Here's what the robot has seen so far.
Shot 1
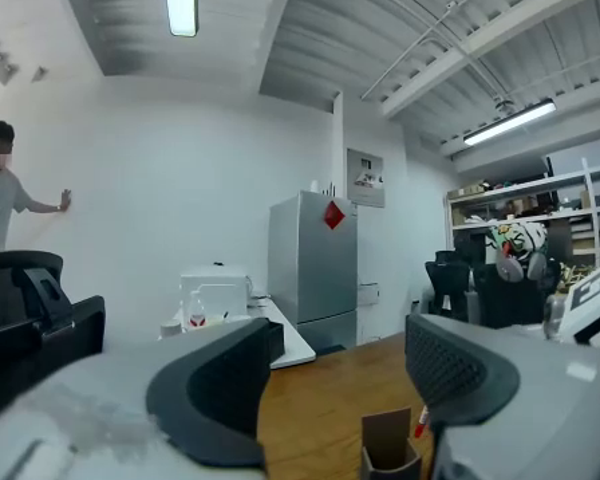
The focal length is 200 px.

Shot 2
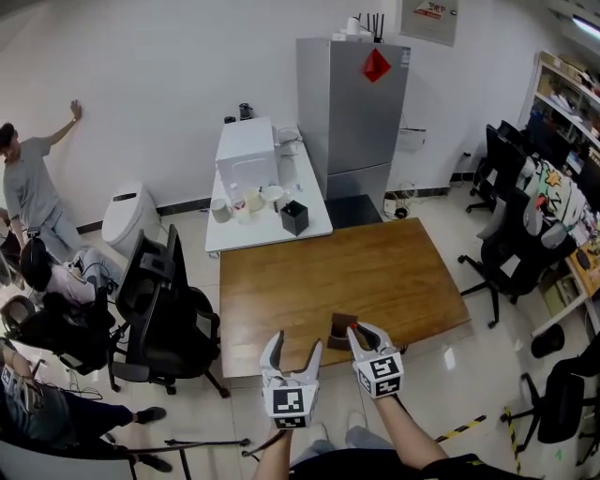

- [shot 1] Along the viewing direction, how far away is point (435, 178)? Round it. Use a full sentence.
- From where the picture was taken, point (435, 178) is about 2.5 m away.
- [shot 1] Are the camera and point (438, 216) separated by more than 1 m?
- Yes
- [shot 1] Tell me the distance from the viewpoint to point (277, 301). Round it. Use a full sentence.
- In camera coordinates, point (277, 301) has a depth of 1.5 m.
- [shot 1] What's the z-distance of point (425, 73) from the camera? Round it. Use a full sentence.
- The camera's distance to point (425, 73) comes out to 1.3 m.
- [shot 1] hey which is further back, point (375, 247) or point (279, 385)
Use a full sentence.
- Checking point (375, 247) against point (279, 385), the farther from the camera turns out to be point (375, 247).
